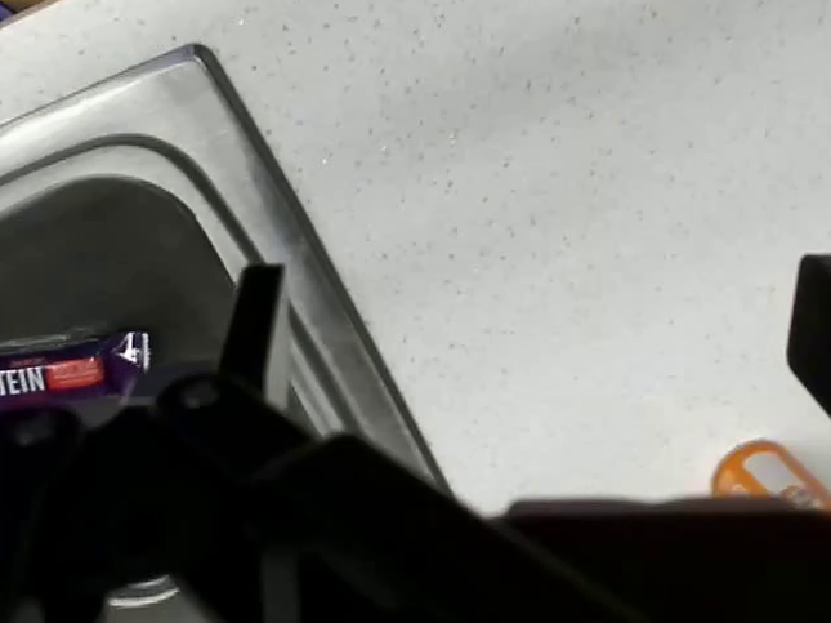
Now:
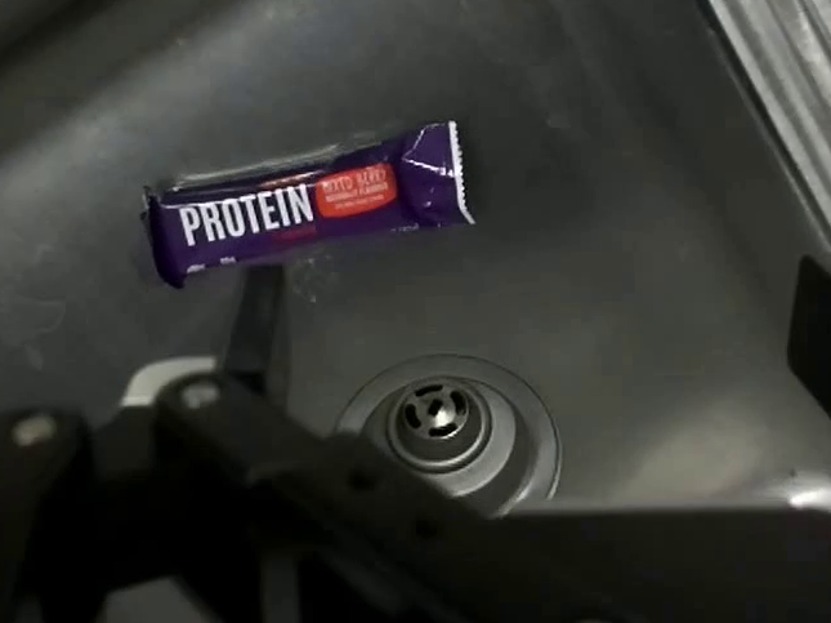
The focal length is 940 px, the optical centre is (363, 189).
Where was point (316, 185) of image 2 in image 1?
[48, 367]
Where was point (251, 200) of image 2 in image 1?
[1, 374]
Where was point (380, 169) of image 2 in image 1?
[94, 360]
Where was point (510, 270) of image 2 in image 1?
hidden
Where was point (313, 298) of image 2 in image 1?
hidden
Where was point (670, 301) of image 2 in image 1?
hidden
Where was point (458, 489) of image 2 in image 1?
hidden
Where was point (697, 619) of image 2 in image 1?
on the gripper
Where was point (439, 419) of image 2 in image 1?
hidden
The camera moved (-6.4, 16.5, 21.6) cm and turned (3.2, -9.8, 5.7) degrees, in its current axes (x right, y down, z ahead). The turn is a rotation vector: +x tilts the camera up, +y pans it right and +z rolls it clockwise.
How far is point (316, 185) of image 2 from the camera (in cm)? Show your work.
In image 1: (48, 367)
Lens distortion: small
Without the rotation = (48, 367) rotated by (-3.2, 9.8, -5.7) degrees = (237, 436)
Shift in y = 436 - 185 = 251 px
Pixels from centre = 436 - 189 = 247 px
Depth = (focal length * move down - pixels from centre * move ahead) / shift = (940 * 16.5 - 247 * 21.6) / 251 = (15510 - 5335.2) / 251 = 10174.8 / 251 = 40.5 cm
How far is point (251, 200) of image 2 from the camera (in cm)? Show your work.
In image 1: (1, 374)
Lens distortion: small
Without the rotation = (1, 374) rotated by (-3.2, 9.8, -5.7) degrees = (194, 445)
Shift in y = 445 - 200 = 245 px
Pixels from centre = 445 - 189 = 256 px
Depth = (focal length * move down - pixels from centre * move ahead) / shift = (940 * 16.5 - 256 * 21.6) / 245 = (15510 - 5529.6) / 245 = 9980.4 / 245 = 40.7 cm
